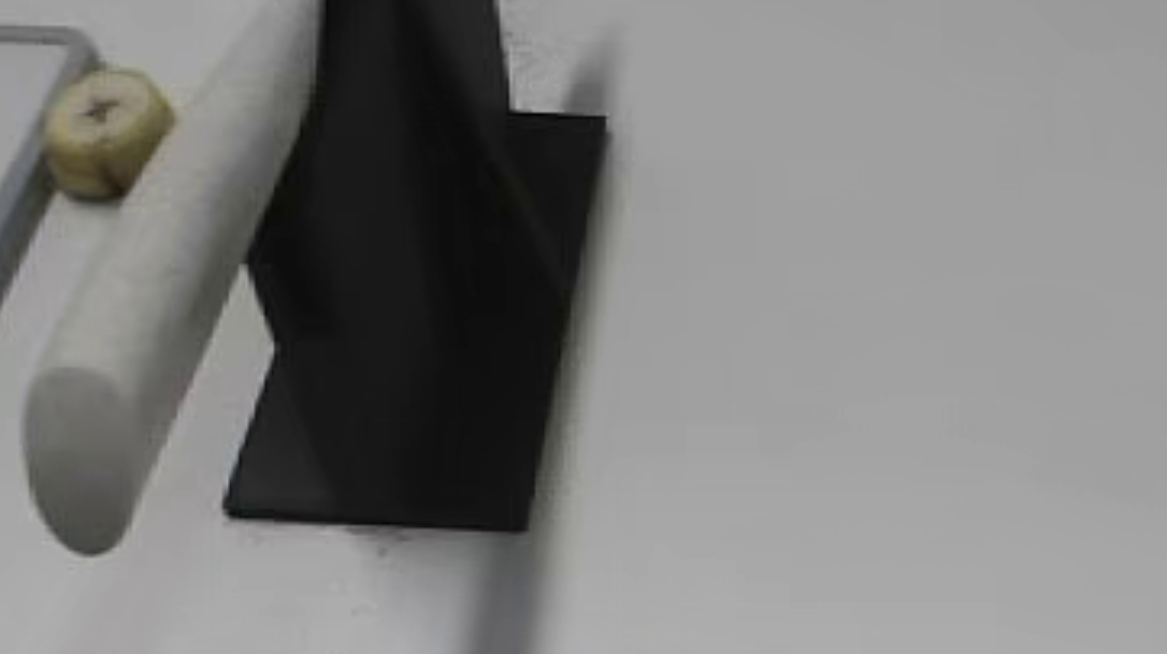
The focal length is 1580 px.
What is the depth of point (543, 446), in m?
0.43
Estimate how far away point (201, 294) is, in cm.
26.4
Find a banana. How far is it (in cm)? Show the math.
Position in the image: (104, 127)
Edges: (63, 189), (140, 74)
Size in pixels = sqrt((140 - 63)^2 + (189 - 74)^2) = 138 px
Real size: about 4.2 cm
Depth = focal length * real size / size in pixels = 1580 * 4.2 / 138 = 48.1 cm
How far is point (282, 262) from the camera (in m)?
0.33
